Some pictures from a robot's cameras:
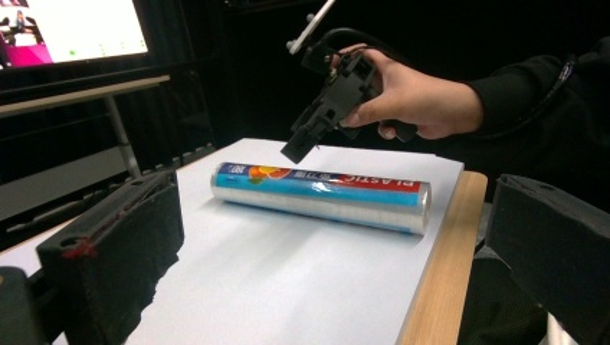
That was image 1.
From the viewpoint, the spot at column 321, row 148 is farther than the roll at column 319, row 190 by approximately 27.6 centimeters.
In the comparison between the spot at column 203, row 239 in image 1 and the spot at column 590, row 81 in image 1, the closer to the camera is the spot at column 590, row 81 in image 1.
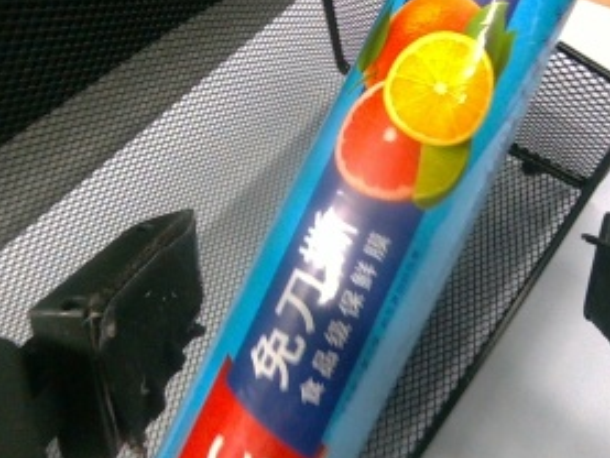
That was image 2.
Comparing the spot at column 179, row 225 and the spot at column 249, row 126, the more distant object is the spot at column 249, row 126.
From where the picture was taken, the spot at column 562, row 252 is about 22.7 centimeters away.
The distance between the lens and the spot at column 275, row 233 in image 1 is 39.6 centimeters.
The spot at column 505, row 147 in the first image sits 33.0 centimeters from the camera.
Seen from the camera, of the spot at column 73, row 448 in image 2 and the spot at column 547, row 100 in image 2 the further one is the spot at column 547, row 100 in image 2.
